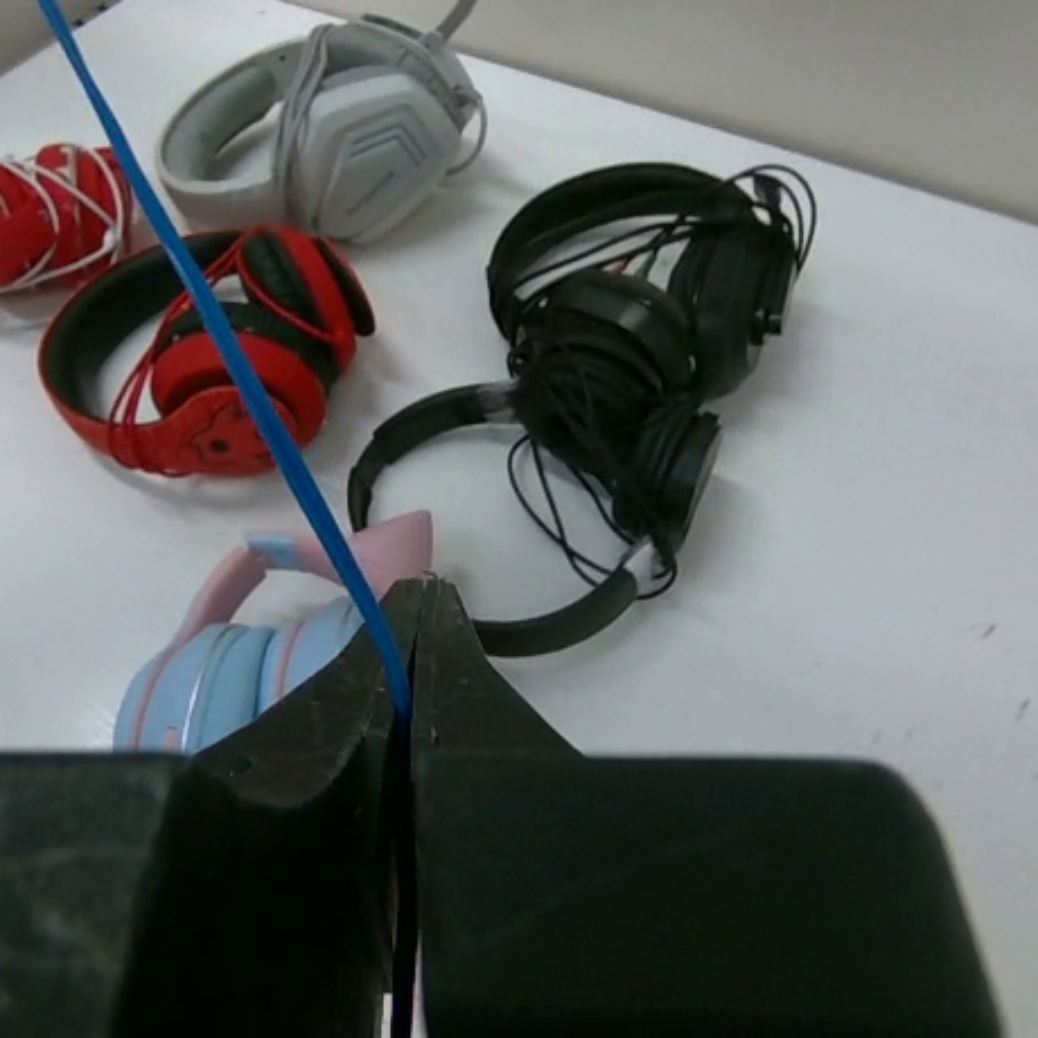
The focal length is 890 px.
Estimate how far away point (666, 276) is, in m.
0.473
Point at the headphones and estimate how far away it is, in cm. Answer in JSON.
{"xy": [375, 91], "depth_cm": 50.7}
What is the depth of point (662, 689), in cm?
39.2
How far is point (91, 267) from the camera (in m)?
0.529
